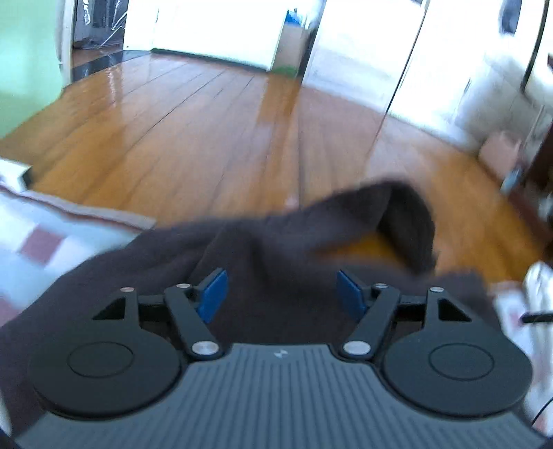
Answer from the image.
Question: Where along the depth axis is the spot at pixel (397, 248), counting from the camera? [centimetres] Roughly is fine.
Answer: 41

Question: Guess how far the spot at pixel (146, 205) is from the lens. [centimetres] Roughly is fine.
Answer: 36

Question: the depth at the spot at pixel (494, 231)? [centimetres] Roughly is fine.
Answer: 63

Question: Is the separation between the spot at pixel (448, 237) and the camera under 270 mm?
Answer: no

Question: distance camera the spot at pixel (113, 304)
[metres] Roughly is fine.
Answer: 0.08

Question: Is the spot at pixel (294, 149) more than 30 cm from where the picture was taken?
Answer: yes

